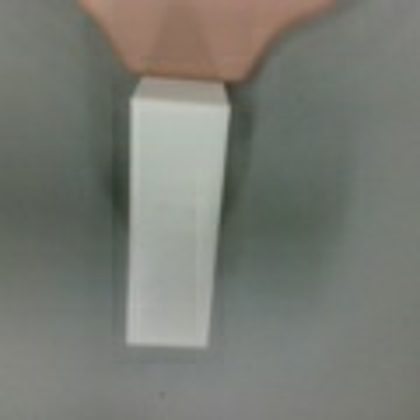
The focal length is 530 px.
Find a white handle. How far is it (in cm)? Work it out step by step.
Position in the image: (173, 215)
Endpoints: (132, 211), (219, 215)
Size in the image = sqrt((219 - 132)**2 + (215 - 211)**2) = 87 px
Actual size ~ 1.8 cm
Distance = focal length * actual size / size in the image = 530 * 1.8 / 87 = 11.0 cm
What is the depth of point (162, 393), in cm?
18.0
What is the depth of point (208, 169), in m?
0.11
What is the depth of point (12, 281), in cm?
16.3
